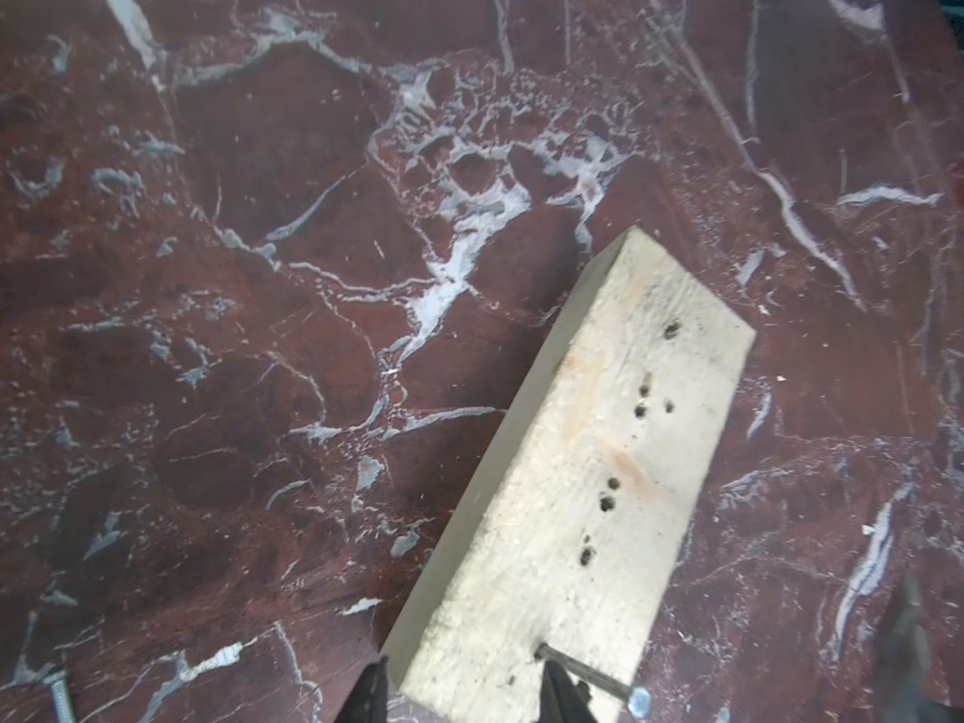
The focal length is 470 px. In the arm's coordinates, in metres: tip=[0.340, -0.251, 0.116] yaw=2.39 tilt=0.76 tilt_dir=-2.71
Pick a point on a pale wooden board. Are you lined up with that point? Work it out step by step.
Pale wooden board: pixel (604, 491)
Spot straight below the gripper: (377, 604)
Error right in the image ≈ 0.080 m
Error up in the image ≈ 0.042 m
Image right, in the arm's axes = (cos(yaw), sin(yaw)) = (cos(2.39), sin(2.39)) = (-0.731, 0.683)
Image up, in the arm's axes = (-sin(yaw), cos(yaw)) = (-0.683, -0.731)
Move = error right × image right + error up × image up = 0.080 × (-0.731, 0.683) + 0.042 × (-0.683, -0.731) = (-0.087, 0.024) m
New position = tip + move = (0.340, -0.251) + (-0.087, 0.024) = (0.253, -0.227) m
Distance to move = √((-0.087)² + 0.024²) = 0.090 m
Lined up (within 0.02 m)? 0.090 ≥ 0.02, so no
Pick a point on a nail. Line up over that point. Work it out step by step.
Nail: pixel (590, 676)
Spot straight below the gripper: (377, 604)
Error right in the image ≈ 0.068 m
Error up in the image ≈ -0.020 m
Image right, in the arm's axes = (cos(yaw), sin(yaw)) = (cos(2.39), sin(2.39)) = (-0.731, 0.683)
Image up, in the arm's axes = (-sin(yaw), cos(yaw)) = (-0.683, -0.731)
Move = error right × image right + error up × image up = 0.068 × (-0.731, 0.683) + (-0.020) × (-0.683, -0.731) = (-0.036, 0.061) m
New position = tip + move = (0.340, -0.251) + (-0.036, 0.061) = (0.304, -0.190) m
Distance to move = √((-0.036)² + 0.061²) = 0.071 m
Lined up before the move (within 0.02 m)? 0.071 ≥ 0.02, so no
